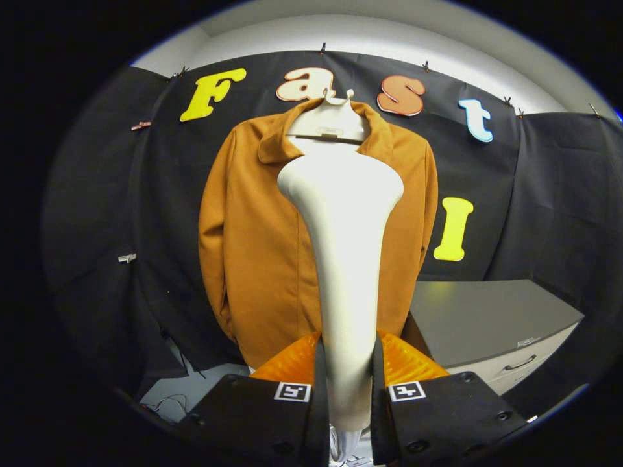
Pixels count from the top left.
Along the camera's viewing axis, the spot at pixel (298, 98) is 71.7 centimetres out.
Along the depth axis, the spot at pixel (192, 359) lies beyond the spot at pixel (450, 179) by 22.5 centimetres.
Along the camera's viewing axis, the spot at pixel (373, 301) is 10.6 centimetres out.
